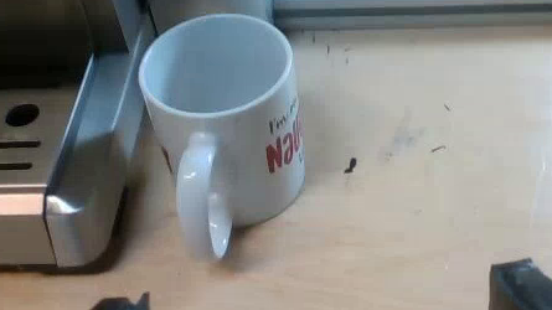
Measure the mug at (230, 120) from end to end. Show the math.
True span: about 12.0 cm
Endpoints: (201, 17), (259, 221)
Apparent span = sqrt((259 - 201)^2 + (221 - 17)^2) = 212 px
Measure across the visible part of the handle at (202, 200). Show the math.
True span: about 6.4 cm
Endpoints: (193, 134), (210, 258)
Apparent span = sqrt((210 - 193)^2 + (258 - 134)^2) = 125 px
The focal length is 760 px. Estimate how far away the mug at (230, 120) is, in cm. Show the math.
Distance from the camera = focal length * true span / apparent span = 760 * 12.0 / 212 = 43.0 cm
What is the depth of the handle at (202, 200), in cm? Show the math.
Distance from the camera = focal length * true span / apparent span = 760 * 6.4 / 125 = 38.9 cm
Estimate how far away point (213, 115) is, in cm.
37.2
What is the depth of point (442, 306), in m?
0.397
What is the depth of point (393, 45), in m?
0.535
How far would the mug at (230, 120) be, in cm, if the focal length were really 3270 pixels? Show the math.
Distance from the camera = focal length * true span / apparent span = 3270 * 12.0 / 212 = 185.1 cm
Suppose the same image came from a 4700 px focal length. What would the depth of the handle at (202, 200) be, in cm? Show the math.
Distance from the camera = focal length * true span / apparent span = 4700 * 6.4 / 125 = 240.6 cm
